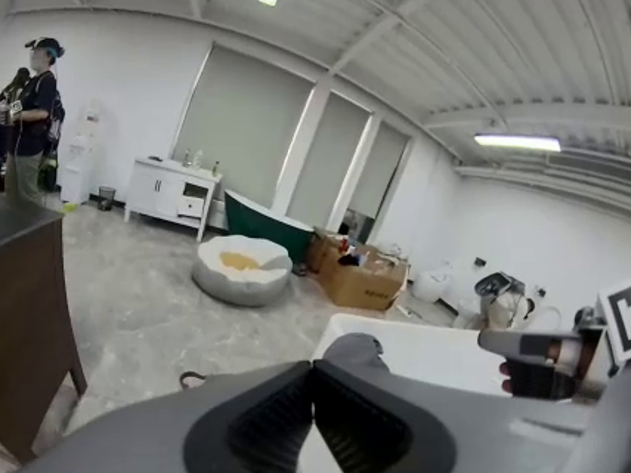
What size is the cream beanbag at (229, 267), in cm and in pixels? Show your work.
Real size ≈ 77.0 cm
Edges: (195, 261), (287, 279)
Size in pixels = √((287 − 195)² + (279 − 261)²) = 94 px
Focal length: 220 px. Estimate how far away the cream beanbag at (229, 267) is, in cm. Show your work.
Distance = focal length × real size / size in pixels = 220 × 77.0 / 94 = 180.2 cm
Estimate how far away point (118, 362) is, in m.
0.82
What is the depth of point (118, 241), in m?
1.78
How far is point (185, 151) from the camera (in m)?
2.63
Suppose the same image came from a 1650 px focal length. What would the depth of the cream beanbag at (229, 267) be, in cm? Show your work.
Distance = focal length × real size / size in pixels = 1650 × 77.0 / 94 = 1351.6 cm
